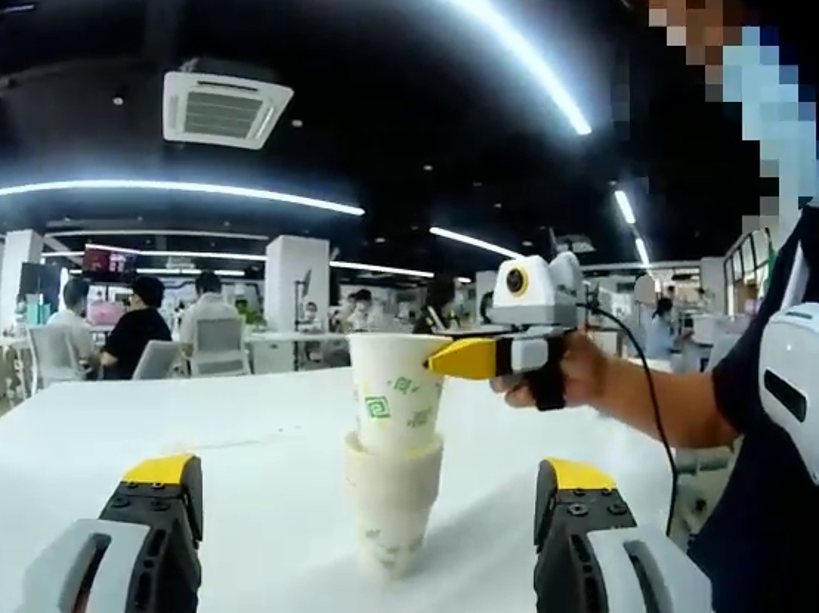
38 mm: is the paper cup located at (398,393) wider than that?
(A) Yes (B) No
A
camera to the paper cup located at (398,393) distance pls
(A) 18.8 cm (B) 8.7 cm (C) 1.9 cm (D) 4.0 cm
A
